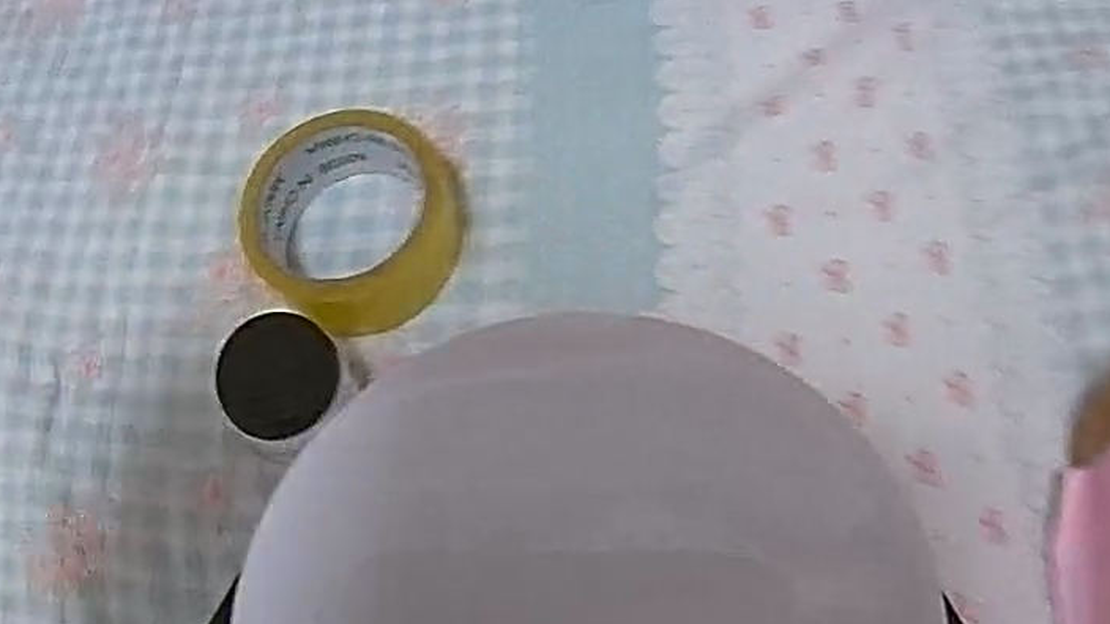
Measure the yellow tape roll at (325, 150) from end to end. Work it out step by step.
Actual size ≈ 9.2 cm
Edge pixels: (289, 301), (424, 132)
Size in pixels = √((424 − 289)² + (301 − 132)²) = 216 px
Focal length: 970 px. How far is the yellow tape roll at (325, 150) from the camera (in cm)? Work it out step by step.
Distance from the camera = focal length × actual size ÷ size in pixels = 970 × 9.2 ÷ 216 = 41.3 cm
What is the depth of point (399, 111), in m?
0.459
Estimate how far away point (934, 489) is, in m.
0.365
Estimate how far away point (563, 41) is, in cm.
46.5
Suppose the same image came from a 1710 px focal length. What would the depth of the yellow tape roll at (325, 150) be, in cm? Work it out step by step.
Distance from the camera = focal length × actual size ÷ size in pixels = 1710 × 9.2 ÷ 216 = 72.8 cm
